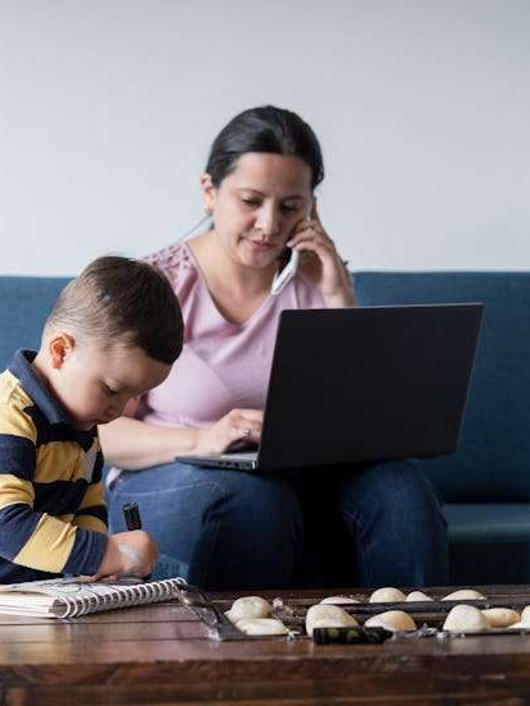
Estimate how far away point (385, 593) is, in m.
1.293
